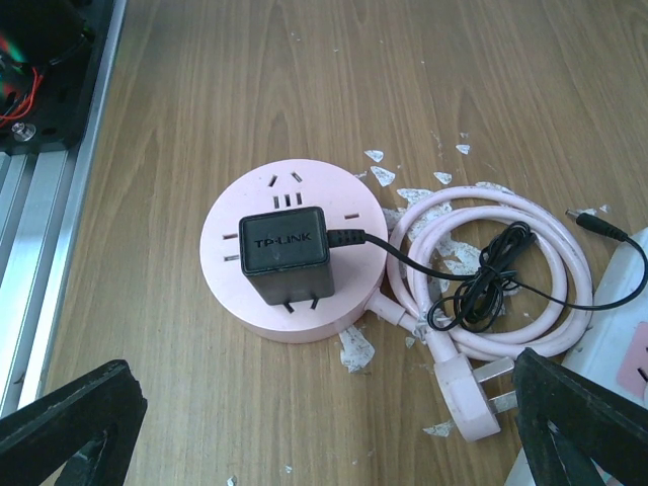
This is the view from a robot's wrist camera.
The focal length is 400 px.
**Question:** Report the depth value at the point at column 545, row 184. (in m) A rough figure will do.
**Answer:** Looks like 0.25 m.

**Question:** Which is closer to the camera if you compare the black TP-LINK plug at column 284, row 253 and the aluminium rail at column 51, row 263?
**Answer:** Closer: the black TP-LINK plug

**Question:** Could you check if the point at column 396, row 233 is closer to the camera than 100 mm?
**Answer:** nope

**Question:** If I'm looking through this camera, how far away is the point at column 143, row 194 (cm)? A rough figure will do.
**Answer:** About 26 cm.

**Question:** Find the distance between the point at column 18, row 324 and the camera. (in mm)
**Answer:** It's roughly 231 mm from the lens.

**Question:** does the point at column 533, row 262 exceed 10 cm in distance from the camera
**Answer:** yep

